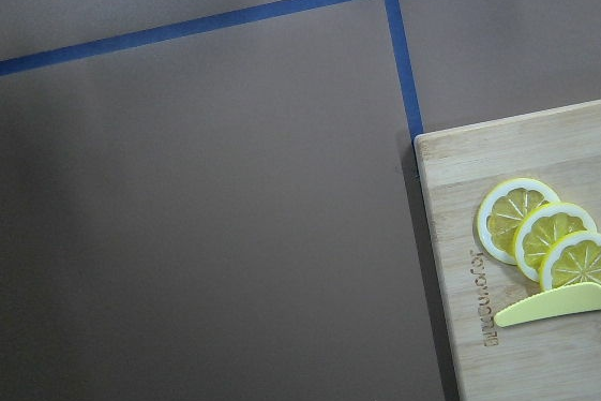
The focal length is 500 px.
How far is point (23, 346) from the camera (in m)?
0.35
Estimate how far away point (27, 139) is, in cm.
34.9
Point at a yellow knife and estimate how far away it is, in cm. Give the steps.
Pixel: (580, 297)
Edges: (587, 282), (591, 310)
Span in pixels = sqrt((591 - 587)^2 + (310 - 282)^2) = 28 px
Physical span: about 2.0 cm
Distance = focal length * physical span / span in pixels = 500 * 2.0 / 28 = 35.7 cm
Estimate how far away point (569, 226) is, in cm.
32.9
